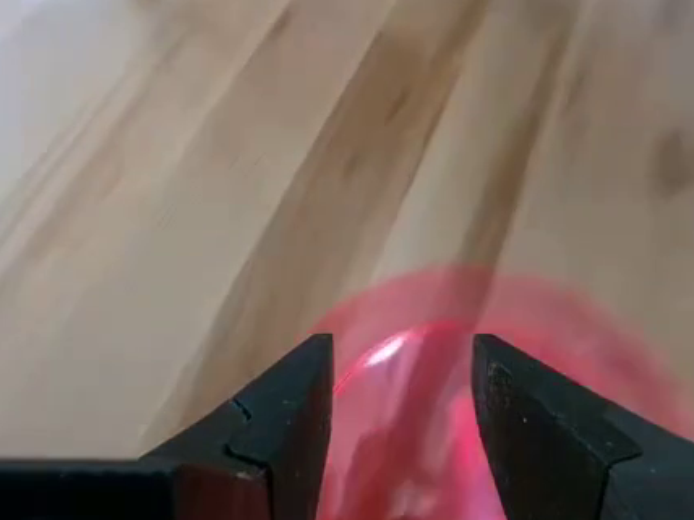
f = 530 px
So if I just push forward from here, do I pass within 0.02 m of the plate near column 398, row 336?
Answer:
No.
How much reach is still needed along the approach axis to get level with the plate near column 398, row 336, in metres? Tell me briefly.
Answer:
Around 0.084 m to go.
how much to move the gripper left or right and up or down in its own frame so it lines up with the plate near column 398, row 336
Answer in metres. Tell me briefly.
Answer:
Shift 0.003 m right and 0.039 m down.
